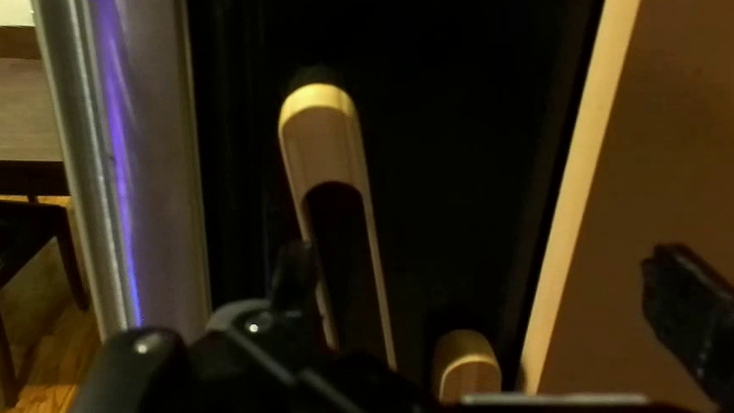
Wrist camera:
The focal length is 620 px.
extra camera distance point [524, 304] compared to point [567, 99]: 4cm
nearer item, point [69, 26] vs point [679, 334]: point [679, 334]
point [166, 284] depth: 24cm
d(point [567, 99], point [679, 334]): 10cm
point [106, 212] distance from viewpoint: 23cm
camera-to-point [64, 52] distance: 20cm
